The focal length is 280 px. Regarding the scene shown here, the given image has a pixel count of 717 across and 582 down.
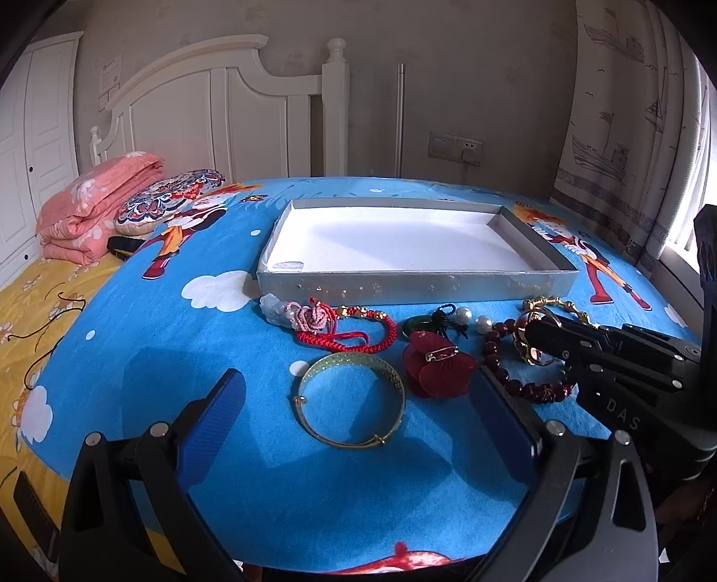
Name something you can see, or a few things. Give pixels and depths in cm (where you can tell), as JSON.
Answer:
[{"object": "green-gold bangle", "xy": [352, 405]}, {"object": "silver tray", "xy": [403, 282], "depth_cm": 20.0}, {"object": "curtain", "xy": [628, 134]}, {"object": "folded pink blanket", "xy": [93, 205]}, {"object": "dark red flower brooch", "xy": [436, 370], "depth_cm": 14.2}, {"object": "patterned cushion", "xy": [171, 201], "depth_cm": 55.9}]

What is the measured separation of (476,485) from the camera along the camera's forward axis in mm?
104

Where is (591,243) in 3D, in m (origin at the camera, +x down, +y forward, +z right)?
(-0.095, 0.367, 0.430)

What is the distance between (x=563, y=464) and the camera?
1.87 inches

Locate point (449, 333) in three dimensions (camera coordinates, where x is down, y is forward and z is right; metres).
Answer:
(0.028, 0.191, 0.066)

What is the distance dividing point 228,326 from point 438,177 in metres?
0.849

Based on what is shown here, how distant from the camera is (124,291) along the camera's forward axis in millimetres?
223

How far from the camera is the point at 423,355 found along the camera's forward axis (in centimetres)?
14.9

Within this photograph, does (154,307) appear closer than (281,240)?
Yes

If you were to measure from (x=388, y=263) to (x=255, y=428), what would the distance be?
18.9cm

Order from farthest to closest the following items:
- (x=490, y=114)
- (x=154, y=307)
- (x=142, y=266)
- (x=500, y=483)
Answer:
(x=490, y=114)
(x=142, y=266)
(x=154, y=307)
(x=500, y=483)

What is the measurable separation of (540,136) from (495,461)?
984 mm

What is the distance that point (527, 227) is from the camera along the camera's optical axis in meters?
0.294

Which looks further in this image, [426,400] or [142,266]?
[142,266]

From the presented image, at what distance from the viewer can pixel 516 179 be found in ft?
2.535

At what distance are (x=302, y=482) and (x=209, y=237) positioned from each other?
314 mm

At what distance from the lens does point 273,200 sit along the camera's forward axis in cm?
41.7

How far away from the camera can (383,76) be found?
67.1 centimetres
